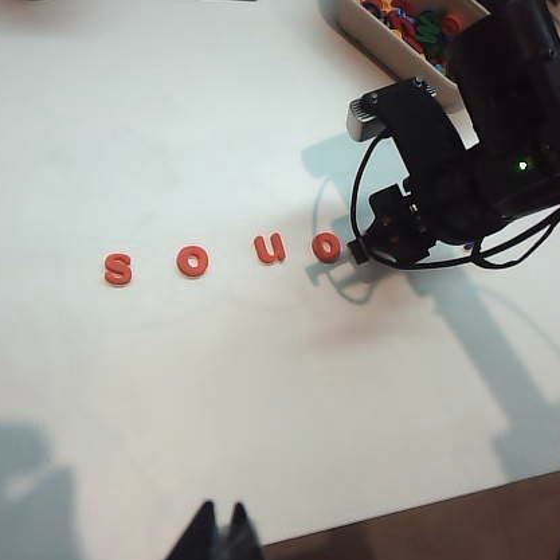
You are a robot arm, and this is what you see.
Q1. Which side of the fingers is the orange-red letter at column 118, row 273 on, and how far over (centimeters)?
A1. Close to 11.6 centimeters left.

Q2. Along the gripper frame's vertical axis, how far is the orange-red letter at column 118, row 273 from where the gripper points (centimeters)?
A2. It's 13.8 centimeters down.

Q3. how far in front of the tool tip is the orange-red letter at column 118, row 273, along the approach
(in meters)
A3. The orange-red letter at column 118, row 273 is 0.338 meters ahead.

